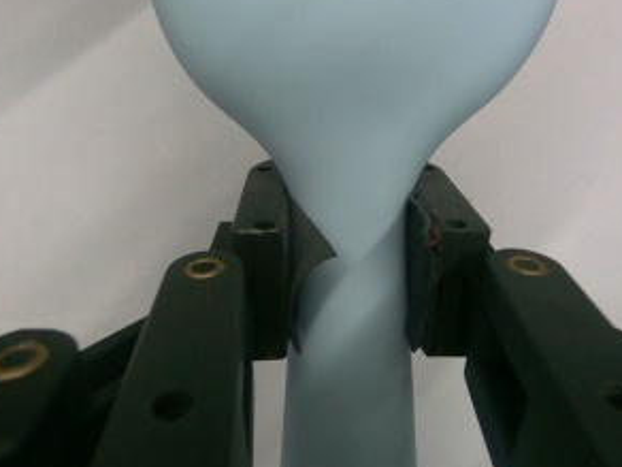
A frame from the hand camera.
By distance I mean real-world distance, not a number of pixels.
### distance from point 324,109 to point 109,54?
136 mm

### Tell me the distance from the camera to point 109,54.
174 mm

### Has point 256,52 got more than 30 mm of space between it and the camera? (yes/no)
yes

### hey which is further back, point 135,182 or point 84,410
point 135,182

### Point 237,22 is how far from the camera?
68 mm

